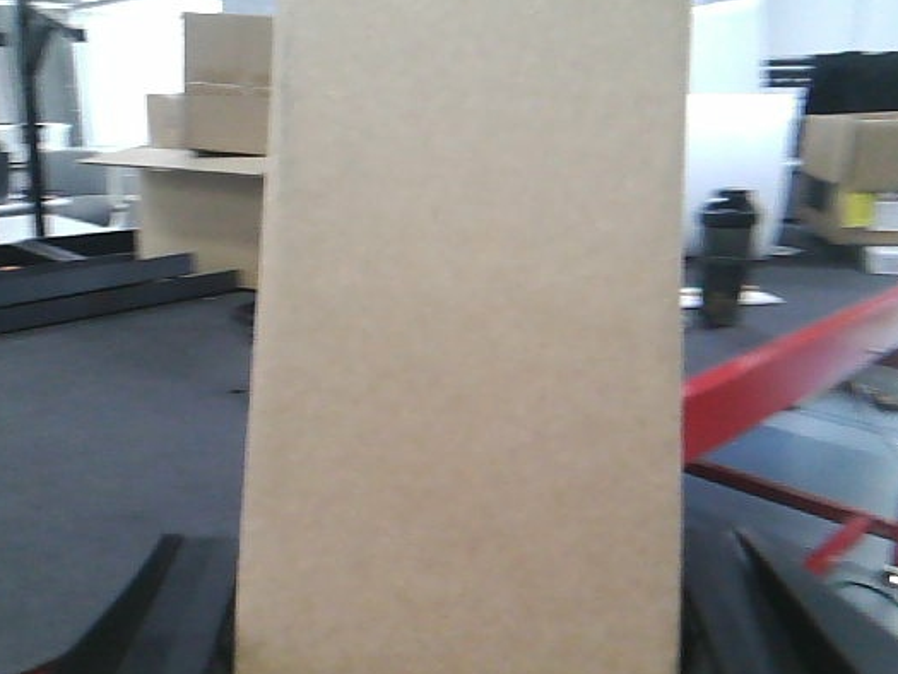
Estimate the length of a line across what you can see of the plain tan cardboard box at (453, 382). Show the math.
Real span ≈ 4.9 cm
Opposite edges: (254, 379), (678, 387)
Apparent span = √((678 − 254)² + (387 − 379)²) = 424 px
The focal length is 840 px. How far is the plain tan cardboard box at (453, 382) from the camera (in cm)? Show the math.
Depth = focal length × real span ÷ apparent span = 840 × 4.9 ÷ 424 = 9.7 cm
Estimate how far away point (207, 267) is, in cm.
161.4
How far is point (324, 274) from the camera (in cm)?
9.8
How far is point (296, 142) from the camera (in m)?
0.097
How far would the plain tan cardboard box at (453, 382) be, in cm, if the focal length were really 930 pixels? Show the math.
Depth = focal length × real span ÷ apparent span = 930 × 4.9 ÷ 424 = 10.7 cm
